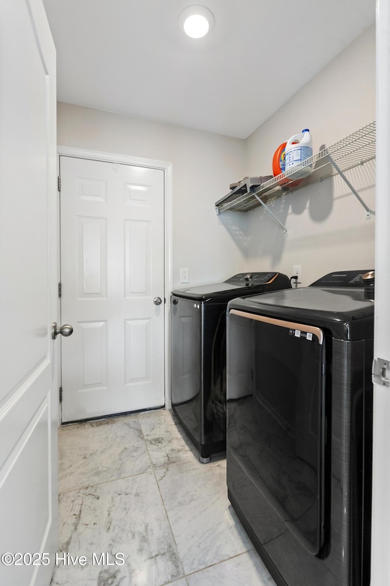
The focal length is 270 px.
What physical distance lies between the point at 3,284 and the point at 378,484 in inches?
35.3

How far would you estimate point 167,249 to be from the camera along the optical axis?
2273 mm

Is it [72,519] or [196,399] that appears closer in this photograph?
[72,519]

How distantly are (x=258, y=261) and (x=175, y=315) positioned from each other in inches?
34.7

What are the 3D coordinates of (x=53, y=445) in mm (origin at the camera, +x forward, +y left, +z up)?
(1023, 544, -588)

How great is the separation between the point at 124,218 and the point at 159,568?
207cm

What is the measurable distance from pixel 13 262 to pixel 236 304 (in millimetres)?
823

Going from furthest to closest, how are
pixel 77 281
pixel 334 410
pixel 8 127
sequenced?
pixel 77 281 → pixel 334 410 → pixel 8 127

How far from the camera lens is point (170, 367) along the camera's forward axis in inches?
91.0

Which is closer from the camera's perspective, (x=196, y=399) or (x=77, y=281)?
(x=196, y=399)

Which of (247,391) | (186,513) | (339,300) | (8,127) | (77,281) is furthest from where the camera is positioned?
(77,281)

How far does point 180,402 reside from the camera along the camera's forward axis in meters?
1.96

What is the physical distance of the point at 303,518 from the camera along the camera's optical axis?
79cm

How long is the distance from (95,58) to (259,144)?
1.36 metres

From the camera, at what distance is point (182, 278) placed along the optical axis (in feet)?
7.61

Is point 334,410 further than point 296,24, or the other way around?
point 296,24

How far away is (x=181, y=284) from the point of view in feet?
7.62

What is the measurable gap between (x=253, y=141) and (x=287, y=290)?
1.73 m

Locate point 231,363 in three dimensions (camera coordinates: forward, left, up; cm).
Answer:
(122, -17, -32)

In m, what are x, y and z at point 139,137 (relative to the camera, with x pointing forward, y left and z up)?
(2.18, 0.46, 1.27)

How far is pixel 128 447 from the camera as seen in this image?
70.2 inches

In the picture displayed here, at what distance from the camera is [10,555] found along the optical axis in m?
0.60

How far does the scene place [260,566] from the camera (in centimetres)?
104
